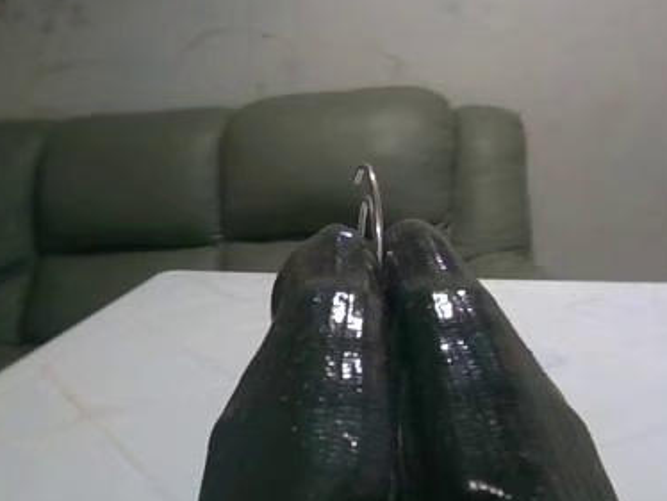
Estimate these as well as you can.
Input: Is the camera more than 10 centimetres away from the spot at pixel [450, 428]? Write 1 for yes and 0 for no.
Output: 0
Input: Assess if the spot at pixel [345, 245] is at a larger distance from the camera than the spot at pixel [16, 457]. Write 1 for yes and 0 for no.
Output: 0
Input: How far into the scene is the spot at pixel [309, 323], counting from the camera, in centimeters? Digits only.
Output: 7.2
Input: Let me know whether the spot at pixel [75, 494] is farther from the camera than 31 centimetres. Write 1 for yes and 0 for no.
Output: 1
